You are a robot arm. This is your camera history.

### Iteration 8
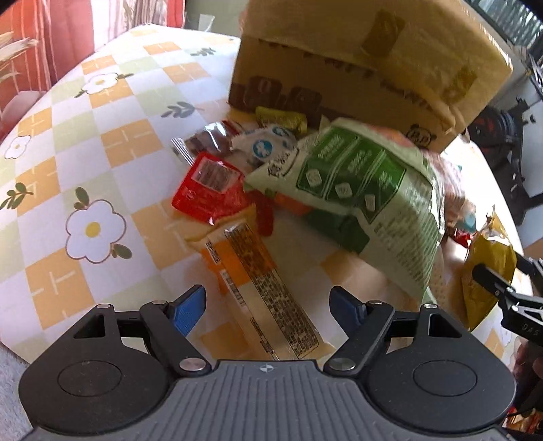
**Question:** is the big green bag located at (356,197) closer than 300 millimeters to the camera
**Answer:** Yes

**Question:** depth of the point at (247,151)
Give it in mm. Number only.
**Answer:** 203


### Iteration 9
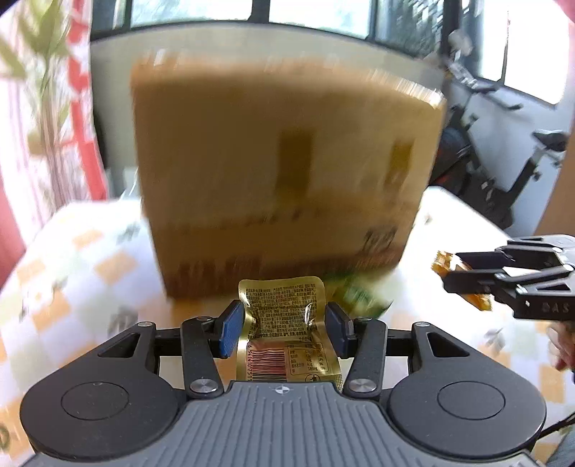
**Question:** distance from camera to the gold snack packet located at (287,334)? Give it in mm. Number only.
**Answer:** 129

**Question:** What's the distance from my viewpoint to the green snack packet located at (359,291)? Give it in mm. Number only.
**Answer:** 268

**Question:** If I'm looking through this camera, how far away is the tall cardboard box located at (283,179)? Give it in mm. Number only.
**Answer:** 210

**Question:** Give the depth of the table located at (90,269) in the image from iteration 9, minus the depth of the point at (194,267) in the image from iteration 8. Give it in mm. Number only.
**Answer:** 103

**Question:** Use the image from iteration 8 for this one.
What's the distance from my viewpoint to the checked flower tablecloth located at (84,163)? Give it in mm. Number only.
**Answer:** 188

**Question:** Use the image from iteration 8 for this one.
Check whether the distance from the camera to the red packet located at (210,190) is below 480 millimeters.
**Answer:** Yes

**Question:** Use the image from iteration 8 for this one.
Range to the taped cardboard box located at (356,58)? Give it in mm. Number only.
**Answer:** 189

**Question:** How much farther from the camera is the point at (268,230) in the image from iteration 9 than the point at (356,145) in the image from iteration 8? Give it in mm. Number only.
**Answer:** 75

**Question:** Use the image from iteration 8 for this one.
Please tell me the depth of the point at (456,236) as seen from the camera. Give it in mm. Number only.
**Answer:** 264

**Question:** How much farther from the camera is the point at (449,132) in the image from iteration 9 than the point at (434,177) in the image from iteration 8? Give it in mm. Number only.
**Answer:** 1133

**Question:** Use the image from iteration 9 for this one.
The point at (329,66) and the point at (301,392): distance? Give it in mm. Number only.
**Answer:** 196

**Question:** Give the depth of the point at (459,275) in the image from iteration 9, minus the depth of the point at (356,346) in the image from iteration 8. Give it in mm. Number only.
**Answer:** 99

